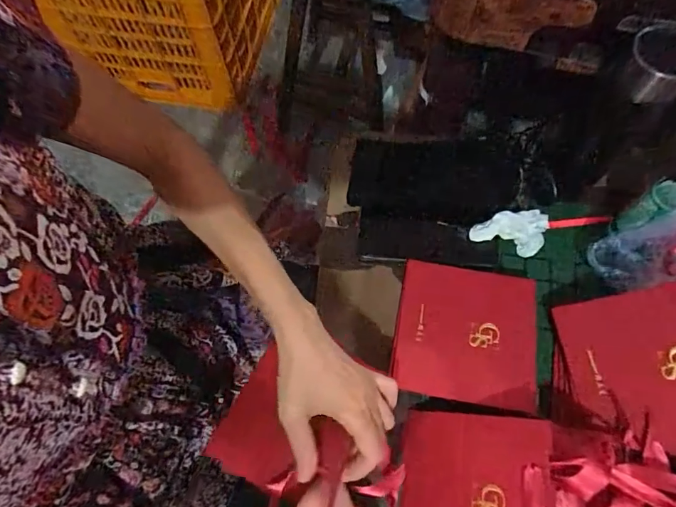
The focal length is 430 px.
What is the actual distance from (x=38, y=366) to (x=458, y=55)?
0.485 m

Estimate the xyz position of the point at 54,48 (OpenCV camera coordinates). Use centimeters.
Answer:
(-18.8, -13.6, 28.6)

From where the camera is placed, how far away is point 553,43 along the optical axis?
16.57 inches

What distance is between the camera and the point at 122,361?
34.1 centimetres

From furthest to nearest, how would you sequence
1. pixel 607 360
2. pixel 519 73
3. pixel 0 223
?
pixel 519 73
pixel 607 360
pixel 0 223

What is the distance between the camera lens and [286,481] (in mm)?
377

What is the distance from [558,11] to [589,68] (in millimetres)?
75

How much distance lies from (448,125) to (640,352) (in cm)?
32.7

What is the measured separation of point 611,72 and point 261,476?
507 millimetres

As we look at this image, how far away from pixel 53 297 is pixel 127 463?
0.238 metres

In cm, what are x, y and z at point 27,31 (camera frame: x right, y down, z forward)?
(-19.3, -13.8, 26.8)

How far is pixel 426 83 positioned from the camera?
0.531 meters

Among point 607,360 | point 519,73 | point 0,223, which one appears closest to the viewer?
point 0,223

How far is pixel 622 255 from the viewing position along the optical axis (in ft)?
1.498

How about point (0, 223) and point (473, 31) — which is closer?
point (0, 223)

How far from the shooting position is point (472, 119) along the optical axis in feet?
1.749

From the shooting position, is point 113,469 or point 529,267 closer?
point 113,469

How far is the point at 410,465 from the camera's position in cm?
41.5

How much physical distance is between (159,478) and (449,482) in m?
0.294

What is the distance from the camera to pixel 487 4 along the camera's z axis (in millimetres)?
407

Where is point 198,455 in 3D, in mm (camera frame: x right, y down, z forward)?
(-162, 234, 501)

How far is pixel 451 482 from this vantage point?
0.390m

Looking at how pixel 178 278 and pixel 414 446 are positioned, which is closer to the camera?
pixel 414 446
